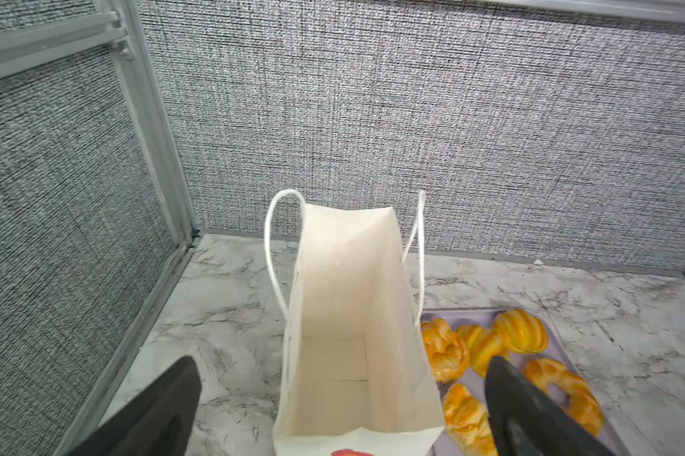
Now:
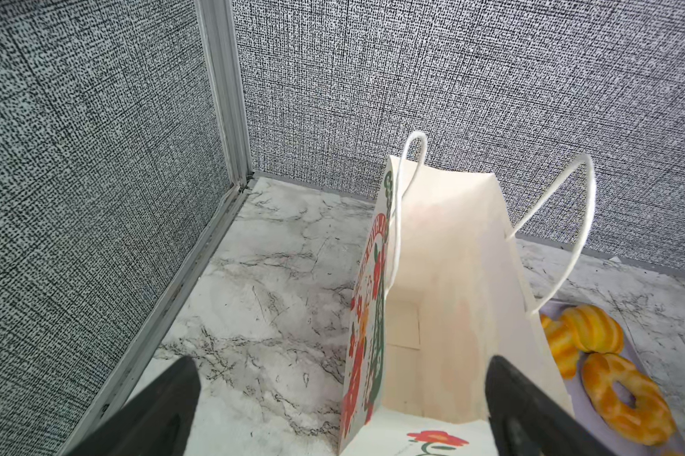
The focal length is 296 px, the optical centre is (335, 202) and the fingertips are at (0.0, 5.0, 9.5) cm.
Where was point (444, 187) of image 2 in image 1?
[354, 225]
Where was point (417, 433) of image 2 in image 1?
out of view
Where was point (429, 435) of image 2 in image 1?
out of view
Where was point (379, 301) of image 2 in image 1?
[290, 338]
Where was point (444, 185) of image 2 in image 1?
[353, 223]
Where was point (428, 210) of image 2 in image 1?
[346, 247]
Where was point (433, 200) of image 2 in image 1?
[348, 238]
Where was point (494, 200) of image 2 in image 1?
[396, 229]
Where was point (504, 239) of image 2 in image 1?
[400, 266]
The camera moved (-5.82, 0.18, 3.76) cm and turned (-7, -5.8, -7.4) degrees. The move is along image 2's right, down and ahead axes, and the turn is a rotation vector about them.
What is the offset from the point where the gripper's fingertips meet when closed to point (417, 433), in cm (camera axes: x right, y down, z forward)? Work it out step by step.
Match in image 1: out of view, so can't triangulate
Depth ~ 19.6 cm
Right of the camera ~ 5.4 cm
Down from the camera ~ 14.4 cm
From the fingertips = (right, down, depth) - fingertips = (5.4, 14.4, 19.6) - (0.0, 5.0, 9.5) = (5.4, 9.4, 10.1) cm
Between the fingers? no
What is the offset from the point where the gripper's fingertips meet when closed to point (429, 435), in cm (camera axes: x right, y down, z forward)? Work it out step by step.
Match in image 1: out of view, so can't triangulate
Depth ~ 19.6 cm
Right of the camera ~ 6.2 cm
Down from the camera ~ 14.5 cm
From the fingertips = (right, down, depth) - fingertips = (6.2, 14.5, 19.6) - (0.0, 5.0, 9.5) = (6.2, 9.5, 10.1) cm
Between the fingers? no
